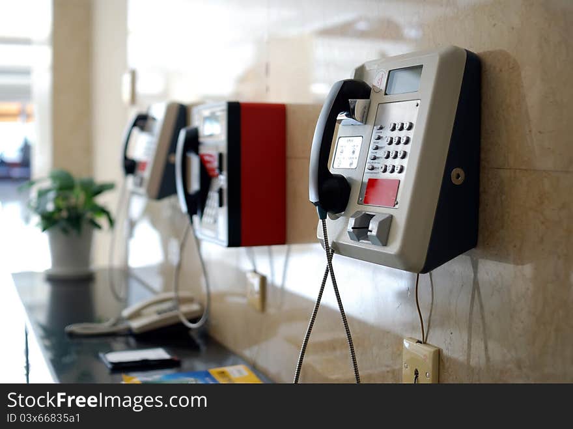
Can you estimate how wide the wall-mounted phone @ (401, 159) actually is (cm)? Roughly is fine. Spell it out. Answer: Twenty-five centimetres.
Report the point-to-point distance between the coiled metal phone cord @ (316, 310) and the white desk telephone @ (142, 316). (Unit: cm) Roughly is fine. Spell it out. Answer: Eighty-five centimetres.
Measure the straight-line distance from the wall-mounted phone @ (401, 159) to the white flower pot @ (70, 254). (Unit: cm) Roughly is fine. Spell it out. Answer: One hundred sixty-three centimetres.
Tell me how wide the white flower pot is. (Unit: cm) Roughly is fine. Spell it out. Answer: Fourteen centimetres.
